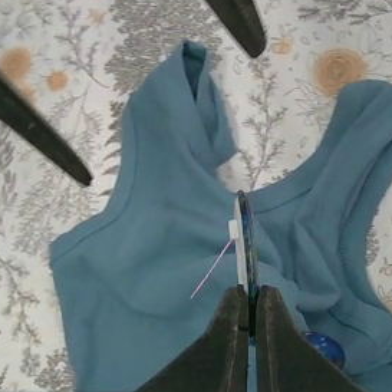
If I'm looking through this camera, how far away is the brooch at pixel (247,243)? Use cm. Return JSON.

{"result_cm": 14.8}

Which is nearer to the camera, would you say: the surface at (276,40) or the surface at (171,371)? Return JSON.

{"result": "surface at (171,371)"}

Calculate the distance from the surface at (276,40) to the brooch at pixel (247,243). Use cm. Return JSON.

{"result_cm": 33.0}

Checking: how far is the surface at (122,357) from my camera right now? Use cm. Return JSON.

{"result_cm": 40.5}

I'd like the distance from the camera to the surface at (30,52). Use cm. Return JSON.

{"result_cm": 54.3}

